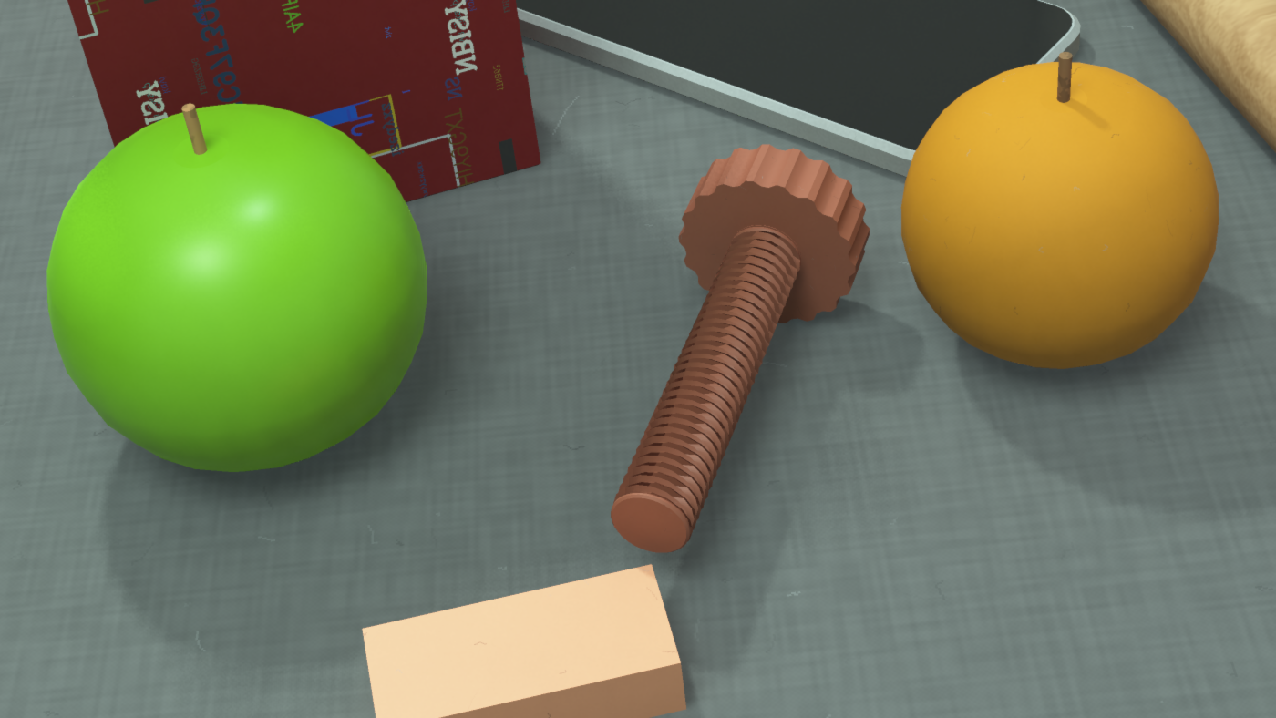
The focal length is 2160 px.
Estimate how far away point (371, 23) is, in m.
0.475
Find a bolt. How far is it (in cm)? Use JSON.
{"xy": [759, 271], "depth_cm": 44.0}
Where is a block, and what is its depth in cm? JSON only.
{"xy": [533, 655], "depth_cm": 38.7}
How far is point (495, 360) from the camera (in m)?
0.466
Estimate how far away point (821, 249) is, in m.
0.448
